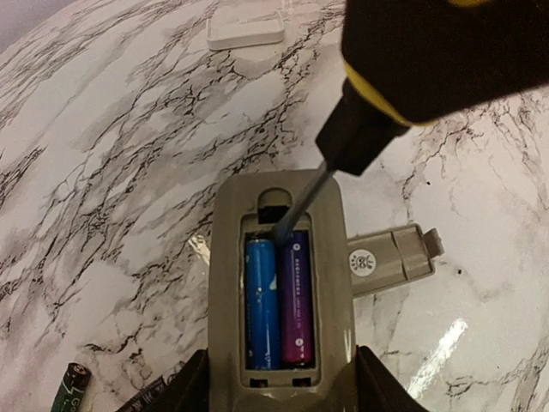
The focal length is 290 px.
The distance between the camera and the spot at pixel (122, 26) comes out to 21.1 centimeters.
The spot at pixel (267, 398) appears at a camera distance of 7.3 centimeters.
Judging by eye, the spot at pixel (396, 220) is 12.1 centimeters from the camera.
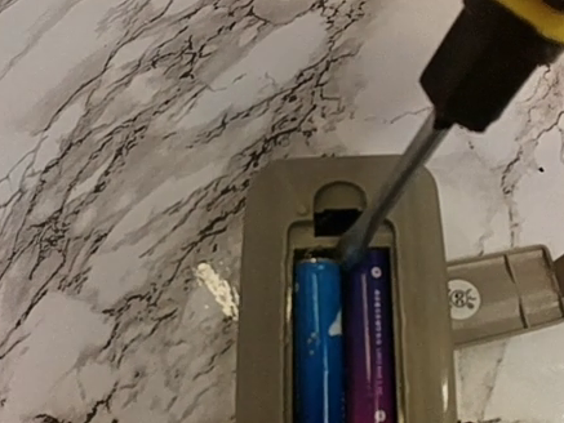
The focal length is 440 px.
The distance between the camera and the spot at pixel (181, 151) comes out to 14.4 centimeters.
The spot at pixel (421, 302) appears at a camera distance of 8.7 centimeters.
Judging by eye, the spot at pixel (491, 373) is 9.8 centimeters from the camera.
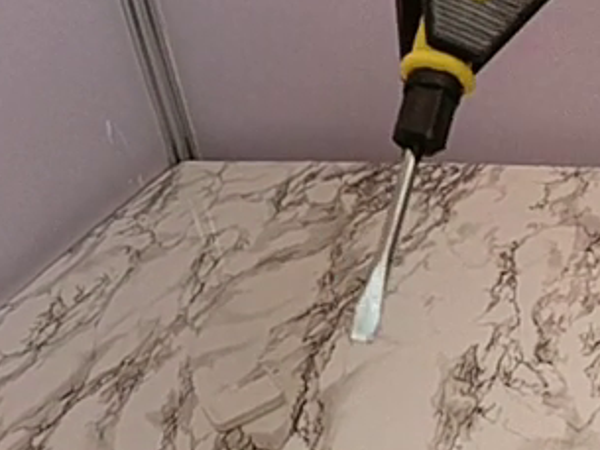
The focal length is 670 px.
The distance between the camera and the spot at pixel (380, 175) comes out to 74.5 centimeters.
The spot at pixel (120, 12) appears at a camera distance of 84.9 centimeters.
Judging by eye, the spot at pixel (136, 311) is 60.8 centimeters from the camera.
